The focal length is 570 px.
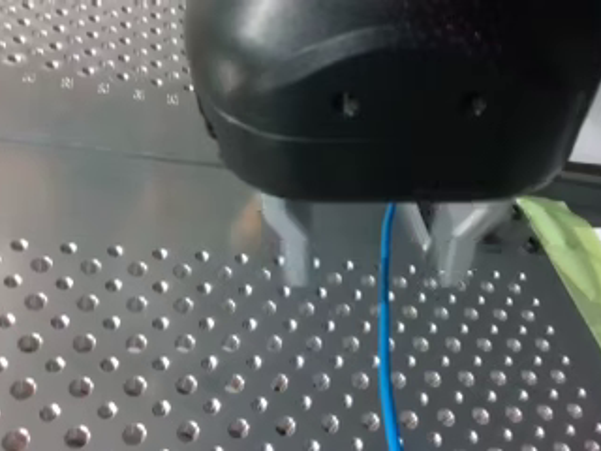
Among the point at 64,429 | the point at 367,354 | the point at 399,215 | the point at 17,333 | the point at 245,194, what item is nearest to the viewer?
the point at 64,429

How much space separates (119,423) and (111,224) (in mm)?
102

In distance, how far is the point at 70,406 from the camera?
22.0 cm

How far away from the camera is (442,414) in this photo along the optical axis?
269 mm

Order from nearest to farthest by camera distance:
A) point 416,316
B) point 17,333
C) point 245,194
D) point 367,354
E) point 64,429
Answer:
point 64,429 < point 17,333 < point 367,354 < point 416,316 < point 245,194

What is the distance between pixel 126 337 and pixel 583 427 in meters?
0.230

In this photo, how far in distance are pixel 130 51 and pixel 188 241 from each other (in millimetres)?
163

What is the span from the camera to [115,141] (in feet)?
1.067

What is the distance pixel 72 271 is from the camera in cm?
26.1

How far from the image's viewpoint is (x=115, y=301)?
0.257 metres

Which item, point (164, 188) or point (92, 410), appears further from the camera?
point (164, 188)

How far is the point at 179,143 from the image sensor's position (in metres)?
0.340

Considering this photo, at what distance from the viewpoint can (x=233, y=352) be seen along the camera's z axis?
0.256m

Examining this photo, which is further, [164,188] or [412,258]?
[412,258]

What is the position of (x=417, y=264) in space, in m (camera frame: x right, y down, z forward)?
(0.069, 0.023, 0.331)

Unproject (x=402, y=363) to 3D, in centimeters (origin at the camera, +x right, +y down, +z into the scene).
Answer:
(5.1, 6.9, 27.9)

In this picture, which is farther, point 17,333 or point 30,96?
point 30,96

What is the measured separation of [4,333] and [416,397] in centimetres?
18.0

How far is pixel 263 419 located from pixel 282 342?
0.039 m

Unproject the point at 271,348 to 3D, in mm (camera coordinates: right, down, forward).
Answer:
(-13, 57, 264)

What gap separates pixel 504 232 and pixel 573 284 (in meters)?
0.055

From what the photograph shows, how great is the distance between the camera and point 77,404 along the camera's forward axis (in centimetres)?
22.2

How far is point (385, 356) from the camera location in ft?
0.897
